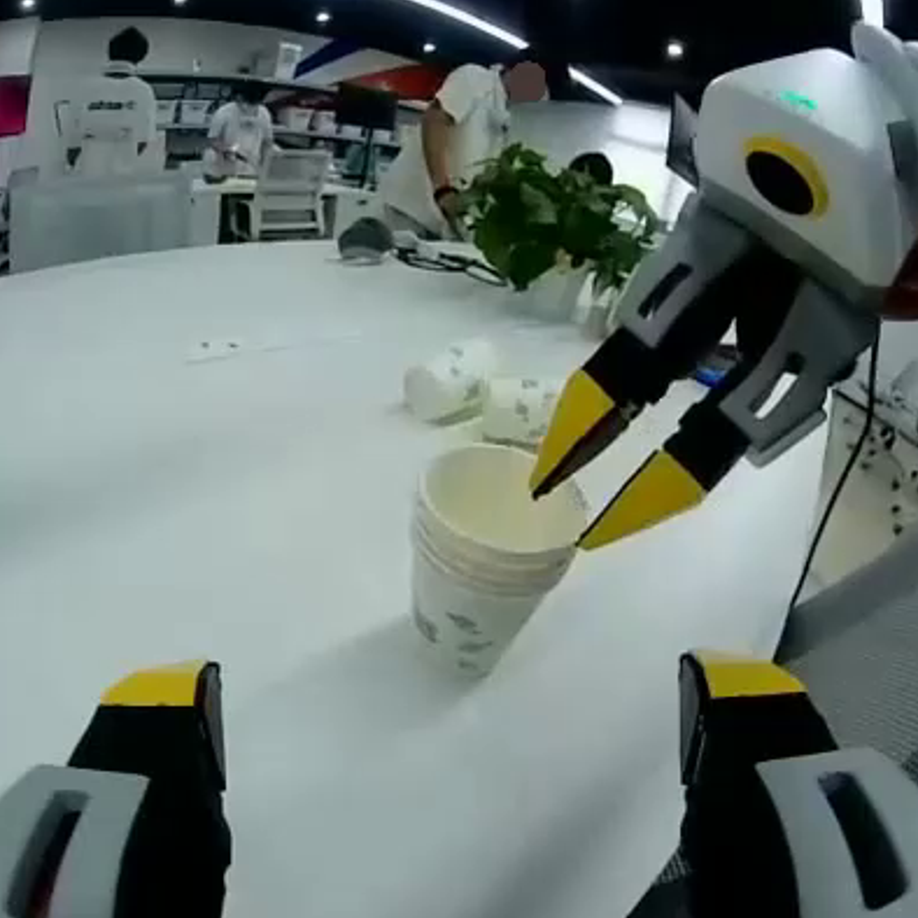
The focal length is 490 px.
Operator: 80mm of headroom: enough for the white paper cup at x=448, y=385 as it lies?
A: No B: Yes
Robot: B
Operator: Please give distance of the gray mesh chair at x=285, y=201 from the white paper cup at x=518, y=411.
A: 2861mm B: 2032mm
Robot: A
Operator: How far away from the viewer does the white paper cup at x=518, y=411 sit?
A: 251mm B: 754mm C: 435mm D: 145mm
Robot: C
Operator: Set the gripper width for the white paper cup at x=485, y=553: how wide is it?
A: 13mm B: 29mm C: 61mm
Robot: C
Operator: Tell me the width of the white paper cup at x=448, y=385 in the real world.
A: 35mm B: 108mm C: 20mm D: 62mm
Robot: D
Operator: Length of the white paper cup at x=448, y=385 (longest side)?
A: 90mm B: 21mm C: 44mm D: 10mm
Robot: A
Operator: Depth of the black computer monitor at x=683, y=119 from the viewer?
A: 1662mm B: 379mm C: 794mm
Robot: A
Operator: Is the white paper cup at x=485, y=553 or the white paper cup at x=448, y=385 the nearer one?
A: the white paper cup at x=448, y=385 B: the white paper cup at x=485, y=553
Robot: B
